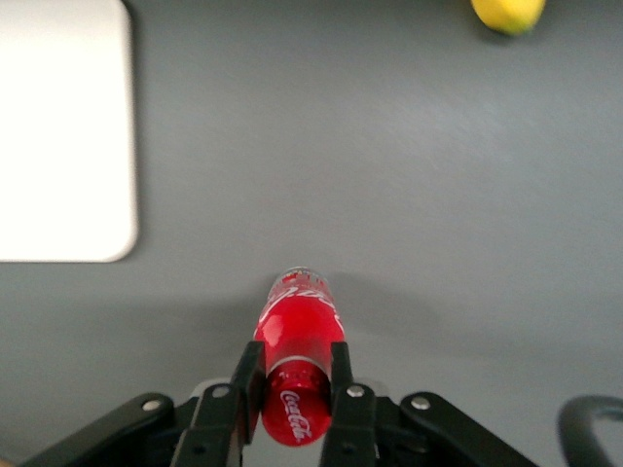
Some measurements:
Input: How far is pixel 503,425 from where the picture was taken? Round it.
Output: Looks like 38 cm.
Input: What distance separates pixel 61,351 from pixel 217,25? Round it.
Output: Around 37 cm.
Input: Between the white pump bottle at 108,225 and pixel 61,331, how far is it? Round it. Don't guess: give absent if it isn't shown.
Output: absent
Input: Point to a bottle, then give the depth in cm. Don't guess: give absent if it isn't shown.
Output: 299,332, 18 cm
